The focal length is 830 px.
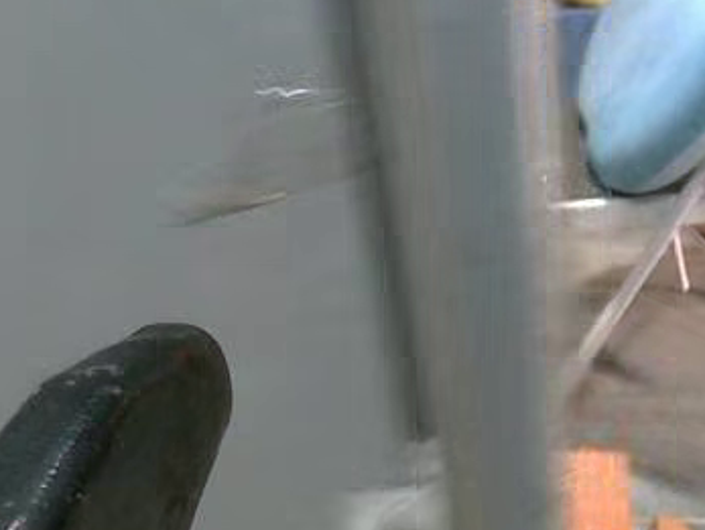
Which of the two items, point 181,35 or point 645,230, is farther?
point 645,230

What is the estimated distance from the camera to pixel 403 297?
0.227m

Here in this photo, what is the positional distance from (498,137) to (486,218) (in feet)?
0.073

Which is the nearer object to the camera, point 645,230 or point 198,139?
point 198,139

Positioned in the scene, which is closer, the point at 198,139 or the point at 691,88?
the point at 198,139

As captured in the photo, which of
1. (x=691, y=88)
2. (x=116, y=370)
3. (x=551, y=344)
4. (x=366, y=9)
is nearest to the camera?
(x=116, y=370)

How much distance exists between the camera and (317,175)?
0.208 m

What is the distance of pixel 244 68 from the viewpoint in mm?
196

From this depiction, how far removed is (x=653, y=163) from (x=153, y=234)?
0.843 metres

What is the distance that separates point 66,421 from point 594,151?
103.5 centimetres

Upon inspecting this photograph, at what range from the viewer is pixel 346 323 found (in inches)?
9.11

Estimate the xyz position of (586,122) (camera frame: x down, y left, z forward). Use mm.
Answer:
(-195, -321, 1134)

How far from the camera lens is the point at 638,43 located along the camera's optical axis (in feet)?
3.489

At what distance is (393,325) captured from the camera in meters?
0.232

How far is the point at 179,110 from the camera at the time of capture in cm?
20.4

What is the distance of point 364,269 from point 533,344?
2.14 inches

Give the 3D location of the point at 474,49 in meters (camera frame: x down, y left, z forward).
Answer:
(-0.049, -0.028, 0.192)

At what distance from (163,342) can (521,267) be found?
0.146 meters

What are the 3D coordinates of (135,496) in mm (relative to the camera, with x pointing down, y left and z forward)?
(21, 20, 75)

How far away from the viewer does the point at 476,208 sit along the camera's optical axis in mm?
213

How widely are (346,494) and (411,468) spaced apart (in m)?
0.024

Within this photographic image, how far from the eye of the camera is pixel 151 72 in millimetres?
200

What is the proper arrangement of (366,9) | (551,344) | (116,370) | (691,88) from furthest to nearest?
(691,88)
(551,344)
(366,9)
(116,370)
